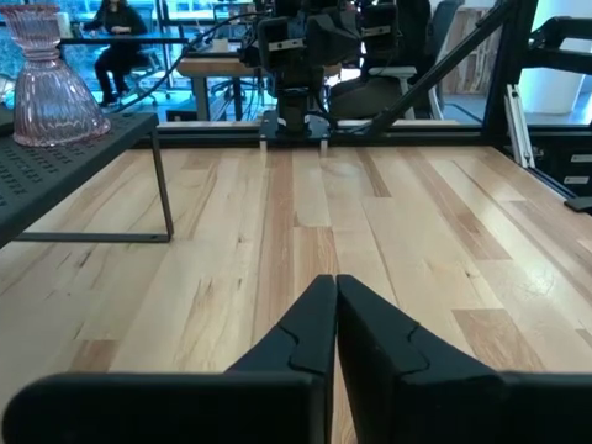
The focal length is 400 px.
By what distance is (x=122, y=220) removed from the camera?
19.39 inches

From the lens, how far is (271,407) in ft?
0.116

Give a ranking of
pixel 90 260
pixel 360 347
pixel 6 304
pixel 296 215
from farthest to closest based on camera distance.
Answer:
1. pixel 296 215
2. pixel 90 260
3. pixel 6 304
4. pixel 360 347

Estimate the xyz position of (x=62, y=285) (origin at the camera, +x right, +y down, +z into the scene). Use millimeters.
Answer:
(-221, 60, 377)

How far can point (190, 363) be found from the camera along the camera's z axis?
0.972ft

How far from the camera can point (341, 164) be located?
66.6 cm

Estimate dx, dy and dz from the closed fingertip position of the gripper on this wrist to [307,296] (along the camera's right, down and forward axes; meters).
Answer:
(-0.009, -0.004, -0.020)

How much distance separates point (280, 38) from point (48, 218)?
36.9cm

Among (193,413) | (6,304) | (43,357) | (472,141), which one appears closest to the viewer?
(193,413)

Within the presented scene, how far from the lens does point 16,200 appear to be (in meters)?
0.215

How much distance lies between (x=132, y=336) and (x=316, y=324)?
11.42 inches

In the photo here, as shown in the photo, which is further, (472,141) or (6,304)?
(472,141)

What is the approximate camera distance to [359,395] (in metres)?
0.080

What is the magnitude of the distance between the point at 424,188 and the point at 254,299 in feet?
1.106

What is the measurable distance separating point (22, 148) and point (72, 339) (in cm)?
15.2

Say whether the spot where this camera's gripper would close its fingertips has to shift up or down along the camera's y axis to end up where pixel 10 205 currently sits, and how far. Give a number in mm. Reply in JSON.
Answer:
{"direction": "up", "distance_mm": 29}

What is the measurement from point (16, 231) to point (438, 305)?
0.317 m

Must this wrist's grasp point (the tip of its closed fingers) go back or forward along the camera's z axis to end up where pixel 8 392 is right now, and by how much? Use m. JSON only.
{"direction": "forward", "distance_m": 0.163}

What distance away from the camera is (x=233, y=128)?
0.785 m

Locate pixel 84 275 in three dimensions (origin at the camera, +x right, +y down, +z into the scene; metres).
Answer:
(-0.207, 0.053, 0.391)

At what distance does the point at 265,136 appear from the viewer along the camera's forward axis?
72.1 cm

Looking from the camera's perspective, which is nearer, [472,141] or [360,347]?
[360,347]

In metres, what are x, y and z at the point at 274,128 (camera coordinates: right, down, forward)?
(-0.039, -0.170, 0.736)

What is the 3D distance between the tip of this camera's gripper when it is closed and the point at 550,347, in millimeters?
286

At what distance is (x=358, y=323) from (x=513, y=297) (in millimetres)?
343

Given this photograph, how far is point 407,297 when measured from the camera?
36.3 cm

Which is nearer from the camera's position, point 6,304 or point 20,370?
point 20,370
